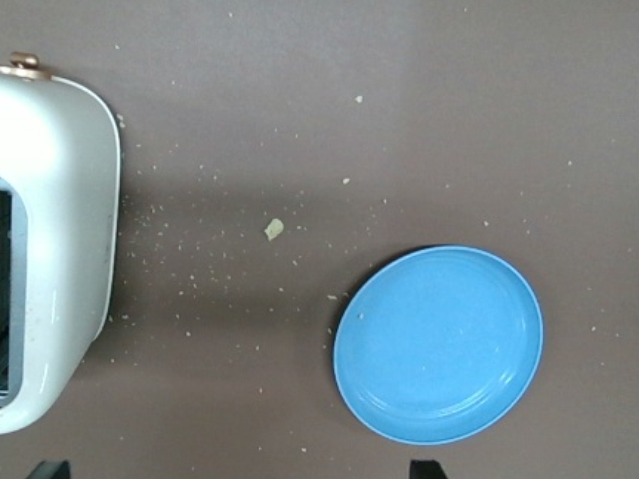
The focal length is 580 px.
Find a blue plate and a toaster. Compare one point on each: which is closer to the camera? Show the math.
Blue plate: at (440, 337), depth: about 54.1 cm
Toaster: at (12, 145), depth: about 31.1 cm
Compare the depths: 31.1 < 54.1
Closer to the camera: toaster
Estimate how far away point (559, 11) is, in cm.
47.8
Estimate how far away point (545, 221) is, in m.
0.526
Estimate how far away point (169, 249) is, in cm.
49.9
